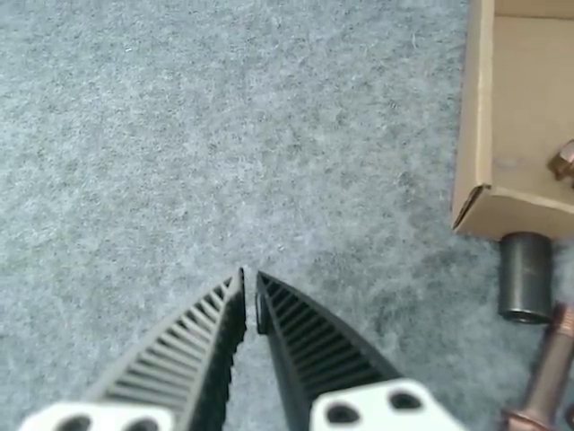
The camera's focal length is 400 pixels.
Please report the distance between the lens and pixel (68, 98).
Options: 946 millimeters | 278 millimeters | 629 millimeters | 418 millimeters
278 millimeters
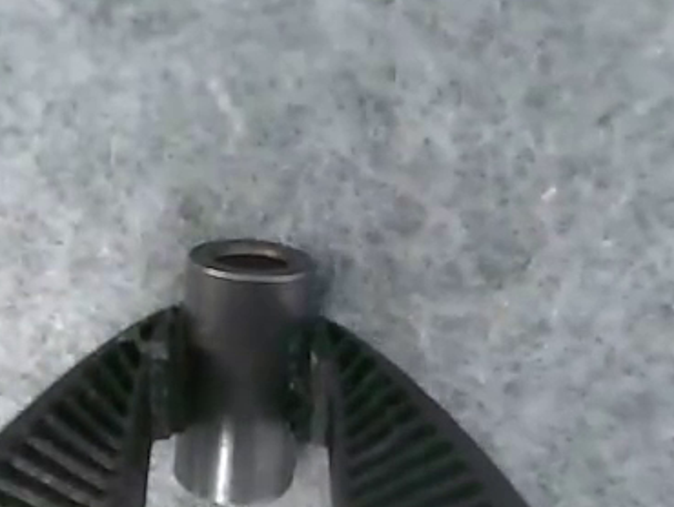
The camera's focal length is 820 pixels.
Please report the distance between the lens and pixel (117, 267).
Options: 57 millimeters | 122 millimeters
122 millimeters
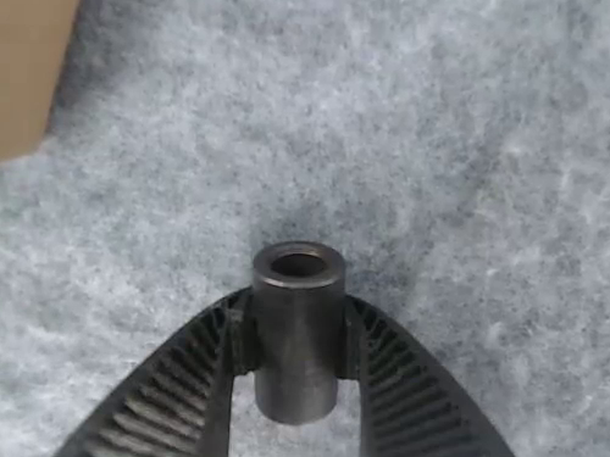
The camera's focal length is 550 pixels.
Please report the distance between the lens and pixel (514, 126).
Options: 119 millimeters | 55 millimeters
119 millimeters
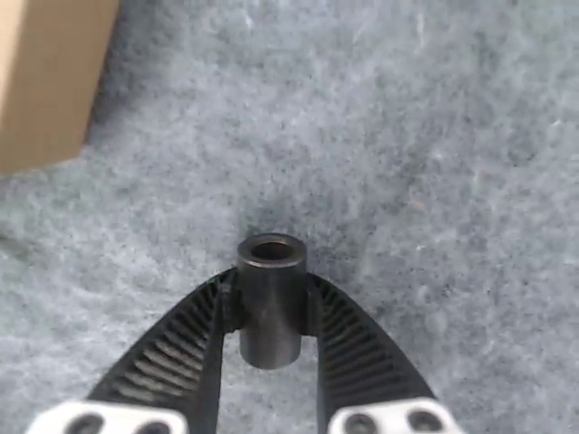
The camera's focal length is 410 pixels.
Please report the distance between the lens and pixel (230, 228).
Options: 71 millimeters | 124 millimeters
124 millimeters
